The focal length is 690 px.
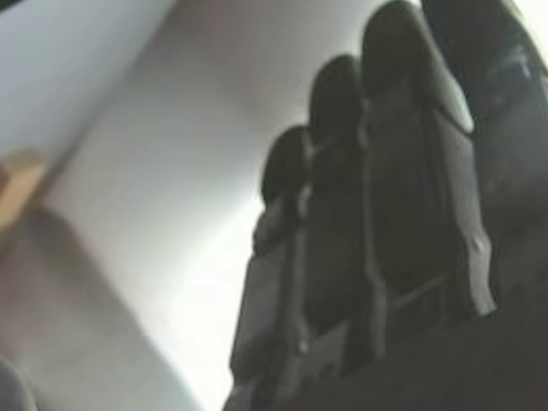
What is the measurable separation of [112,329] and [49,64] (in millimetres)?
231

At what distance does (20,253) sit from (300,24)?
28.3cm

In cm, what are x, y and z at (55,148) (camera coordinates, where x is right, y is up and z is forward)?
(-14.4, 3.7, 46.8)

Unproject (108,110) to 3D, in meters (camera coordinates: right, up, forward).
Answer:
(-0.111, 0.063, 0.480)

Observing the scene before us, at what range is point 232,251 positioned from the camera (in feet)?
1.58

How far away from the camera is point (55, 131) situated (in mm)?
450

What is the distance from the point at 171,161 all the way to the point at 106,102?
0.187 feet

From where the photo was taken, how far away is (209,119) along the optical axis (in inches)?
18.05

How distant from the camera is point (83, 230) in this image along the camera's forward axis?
51.9cm

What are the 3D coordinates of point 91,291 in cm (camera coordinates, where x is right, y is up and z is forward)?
(-14.0, -6.7, 53.4)

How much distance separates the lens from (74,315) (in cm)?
53.6

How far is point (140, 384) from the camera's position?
1.747ft

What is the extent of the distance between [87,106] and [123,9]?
8.4 cm

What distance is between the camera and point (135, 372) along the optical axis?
53.4 centimetres

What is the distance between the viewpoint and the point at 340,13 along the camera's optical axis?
0.41m

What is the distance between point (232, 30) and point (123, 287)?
0.21 m

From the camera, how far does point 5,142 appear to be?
411mm
